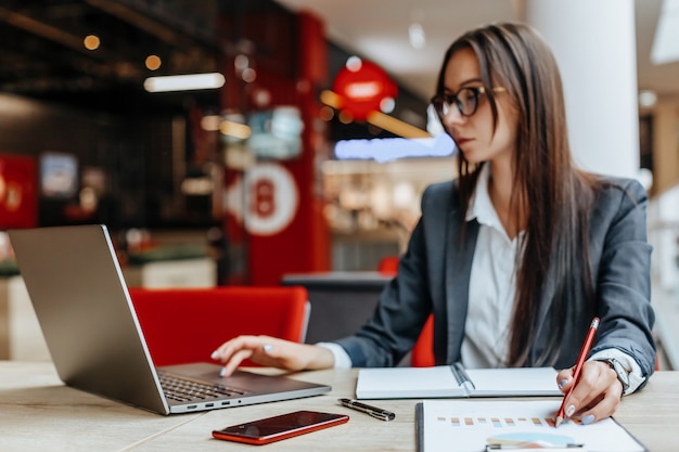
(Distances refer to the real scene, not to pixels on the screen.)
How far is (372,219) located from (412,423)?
46.3 feet

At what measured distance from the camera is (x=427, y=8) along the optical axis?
878 cm

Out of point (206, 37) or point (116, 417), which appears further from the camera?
point (206, 37)

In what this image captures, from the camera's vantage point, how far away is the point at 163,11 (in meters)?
6.26

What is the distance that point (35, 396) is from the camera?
1.47 meters

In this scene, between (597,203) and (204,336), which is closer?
(597,203)

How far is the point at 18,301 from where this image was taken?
5.45m

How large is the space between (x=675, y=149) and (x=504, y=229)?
15411 millimetres

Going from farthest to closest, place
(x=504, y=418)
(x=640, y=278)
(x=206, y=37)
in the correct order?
(x=206, y=37), (x=640, y=278), (x=504, y=418)

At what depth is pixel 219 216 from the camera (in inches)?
333

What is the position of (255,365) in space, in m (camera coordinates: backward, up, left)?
(-2.16, -0.38, 0.23)

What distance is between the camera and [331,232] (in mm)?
11180

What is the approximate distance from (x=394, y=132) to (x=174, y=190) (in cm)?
422

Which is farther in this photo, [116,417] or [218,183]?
[218,183]

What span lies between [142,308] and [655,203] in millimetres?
6671

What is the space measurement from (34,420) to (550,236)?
1.07 metres

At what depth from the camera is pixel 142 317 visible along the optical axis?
2.18m

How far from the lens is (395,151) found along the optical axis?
1548 cm

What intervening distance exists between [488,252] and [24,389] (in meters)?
1.03

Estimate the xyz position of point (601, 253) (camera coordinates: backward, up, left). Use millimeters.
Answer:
(-1689, -57, -549)

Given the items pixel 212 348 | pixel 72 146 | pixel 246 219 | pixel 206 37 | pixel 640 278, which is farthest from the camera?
pixel 72 146

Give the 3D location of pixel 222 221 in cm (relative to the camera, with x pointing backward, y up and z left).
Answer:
(-832, 4, 120)

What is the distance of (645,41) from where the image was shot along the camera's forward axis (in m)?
10.7
